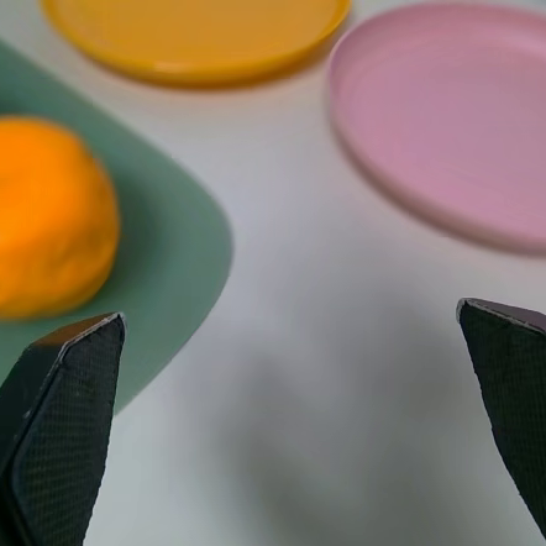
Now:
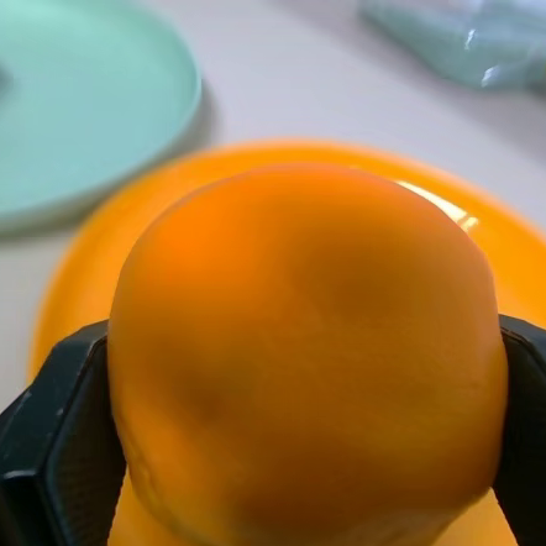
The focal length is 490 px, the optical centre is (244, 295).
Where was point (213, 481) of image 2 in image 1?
out of view
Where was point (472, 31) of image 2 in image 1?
out of view
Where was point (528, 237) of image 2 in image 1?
out of view
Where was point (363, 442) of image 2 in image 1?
out of view
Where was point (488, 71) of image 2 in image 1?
out of view
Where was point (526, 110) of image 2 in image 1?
out of view
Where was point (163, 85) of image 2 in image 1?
out of view
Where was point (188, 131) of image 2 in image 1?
out of view
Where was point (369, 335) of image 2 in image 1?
out of view
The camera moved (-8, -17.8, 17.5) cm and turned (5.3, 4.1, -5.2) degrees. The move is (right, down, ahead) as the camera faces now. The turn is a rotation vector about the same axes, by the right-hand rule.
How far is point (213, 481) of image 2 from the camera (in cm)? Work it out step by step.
Same point in image 1: out of view, so can't triangulate
Estimated depth ≈ 6.3 cm
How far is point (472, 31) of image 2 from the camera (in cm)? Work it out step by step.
Same point in image 1: out of view, so can't triangulate
Estimated depth ≈ 32.5 cm
